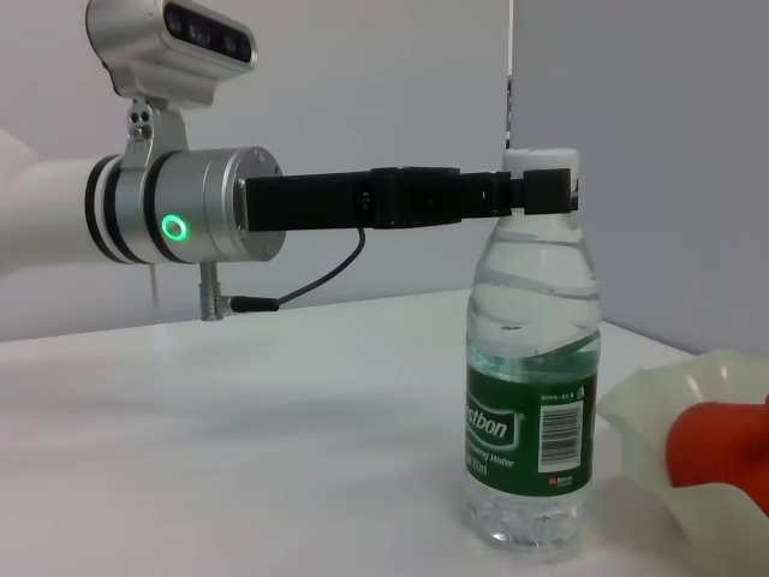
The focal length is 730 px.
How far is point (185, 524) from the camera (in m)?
0.365
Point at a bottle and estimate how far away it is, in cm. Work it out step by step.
Position in the image: (532, 311)
Endpoints: (530, 548), (536, 151)
Apparent span = √((536 − 530)² + (548 − 151)²) = 397 px
Real span ≈ 17.0 cm
Distance = focal length × real span ÷ apparent span = 730 × 17.0 ÷ 397 = 31.3 cm
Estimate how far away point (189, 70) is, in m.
0.350
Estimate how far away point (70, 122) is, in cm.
68.0
